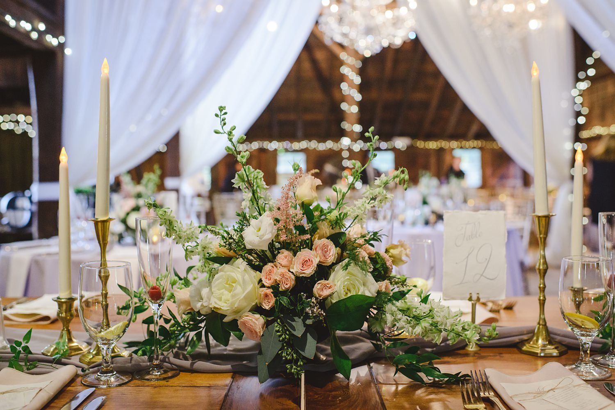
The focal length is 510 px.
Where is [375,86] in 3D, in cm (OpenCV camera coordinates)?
(172, -299, 1283)

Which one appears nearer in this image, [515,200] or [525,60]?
[525,60]

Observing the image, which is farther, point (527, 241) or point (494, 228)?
point (527, 241)

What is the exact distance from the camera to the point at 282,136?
1398cm

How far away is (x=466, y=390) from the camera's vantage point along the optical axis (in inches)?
33.0

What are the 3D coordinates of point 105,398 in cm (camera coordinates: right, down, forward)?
(-33, 32, 84)

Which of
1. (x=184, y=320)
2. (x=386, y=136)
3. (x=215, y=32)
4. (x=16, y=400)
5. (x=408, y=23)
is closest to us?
(x=16, y=400)

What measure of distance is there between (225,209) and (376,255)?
497 cm

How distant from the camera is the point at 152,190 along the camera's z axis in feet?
9.35

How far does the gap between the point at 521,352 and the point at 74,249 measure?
224 cm

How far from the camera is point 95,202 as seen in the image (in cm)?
103

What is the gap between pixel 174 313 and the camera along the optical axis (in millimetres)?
1237

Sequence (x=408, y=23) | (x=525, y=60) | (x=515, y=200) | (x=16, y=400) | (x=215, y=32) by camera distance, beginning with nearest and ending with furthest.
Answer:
(x=16, y=400) < (x=215, y=32) < (x=525, y=60) < (x=408, y=23) < (x=515, y=200)

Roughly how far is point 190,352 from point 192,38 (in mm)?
2151

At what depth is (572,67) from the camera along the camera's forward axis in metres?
3.88

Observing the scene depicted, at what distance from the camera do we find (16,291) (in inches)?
98.0

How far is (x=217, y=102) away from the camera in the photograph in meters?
4.10

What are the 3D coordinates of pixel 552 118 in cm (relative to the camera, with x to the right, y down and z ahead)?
(181, -64, 378)

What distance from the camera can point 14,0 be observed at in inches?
132

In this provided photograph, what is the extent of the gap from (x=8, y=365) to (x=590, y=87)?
1078 cm

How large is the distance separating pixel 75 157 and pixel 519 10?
14.2 feet

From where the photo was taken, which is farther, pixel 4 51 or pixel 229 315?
pixel 4 51

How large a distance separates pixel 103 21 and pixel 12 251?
1280 mm
